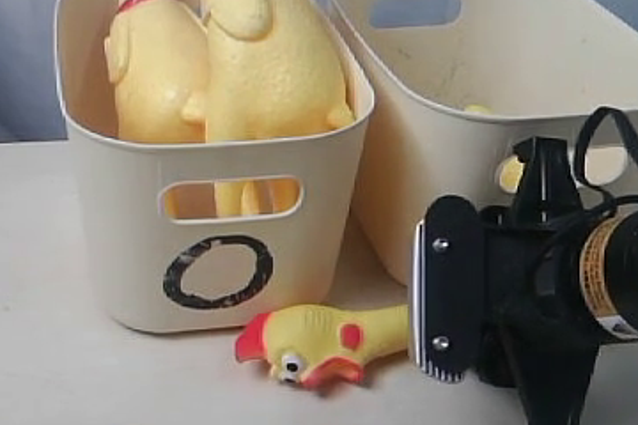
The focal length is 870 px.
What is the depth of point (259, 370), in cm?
52.2
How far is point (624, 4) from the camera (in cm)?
86.7
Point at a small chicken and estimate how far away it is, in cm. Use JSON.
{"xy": [311, 344], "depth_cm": 49.5}
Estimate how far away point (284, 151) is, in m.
0.455
